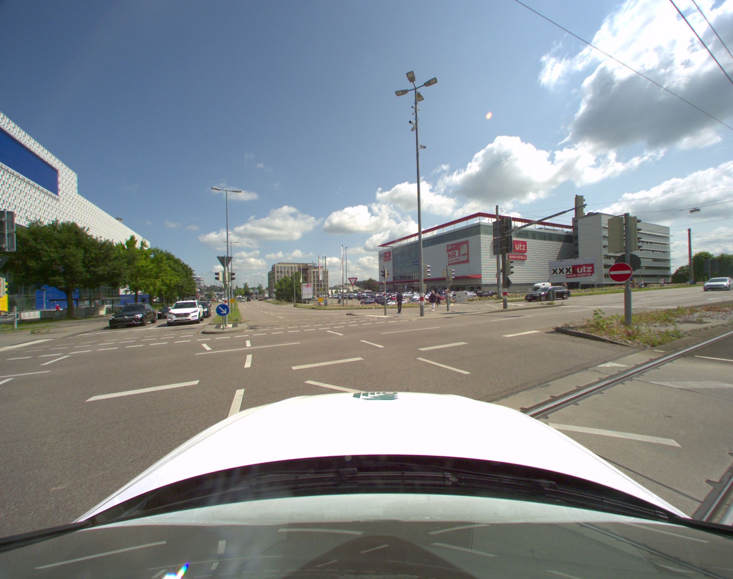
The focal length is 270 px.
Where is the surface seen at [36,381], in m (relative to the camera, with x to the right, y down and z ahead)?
(-6.97, 1.92, 5.71)

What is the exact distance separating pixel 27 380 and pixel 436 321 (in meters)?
13.0

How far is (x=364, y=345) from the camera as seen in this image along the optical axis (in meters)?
7.90

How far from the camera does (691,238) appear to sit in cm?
5630

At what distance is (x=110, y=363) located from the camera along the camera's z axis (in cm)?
717

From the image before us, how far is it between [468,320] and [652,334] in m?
6.60

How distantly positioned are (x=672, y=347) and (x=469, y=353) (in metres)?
4.30

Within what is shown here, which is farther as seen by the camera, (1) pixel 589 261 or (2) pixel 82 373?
(1) pixel 589 261

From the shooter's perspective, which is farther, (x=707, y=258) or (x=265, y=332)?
(x=707, y=258)

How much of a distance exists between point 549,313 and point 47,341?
25.3 m

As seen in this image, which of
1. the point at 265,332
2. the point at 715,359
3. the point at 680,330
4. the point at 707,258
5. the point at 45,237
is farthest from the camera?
the point at 707,258

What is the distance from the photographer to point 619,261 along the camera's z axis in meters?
8.49

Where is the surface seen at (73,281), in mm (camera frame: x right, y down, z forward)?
(-33797, -726, 31047)

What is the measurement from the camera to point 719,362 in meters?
4.74

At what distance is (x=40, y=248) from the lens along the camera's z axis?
1044 inches

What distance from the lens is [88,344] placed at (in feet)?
37.6

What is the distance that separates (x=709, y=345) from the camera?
19.5 ft

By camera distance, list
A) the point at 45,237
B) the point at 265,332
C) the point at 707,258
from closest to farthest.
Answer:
the point at 265,332 < the point at 45,237 < the point at 707,258

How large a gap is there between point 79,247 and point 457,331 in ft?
138

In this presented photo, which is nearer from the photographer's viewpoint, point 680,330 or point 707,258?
point 680,330

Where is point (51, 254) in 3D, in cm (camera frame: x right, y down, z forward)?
(-3099, -321, 2659)

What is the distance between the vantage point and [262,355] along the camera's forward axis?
7.17 meters

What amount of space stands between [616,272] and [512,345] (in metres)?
4.95
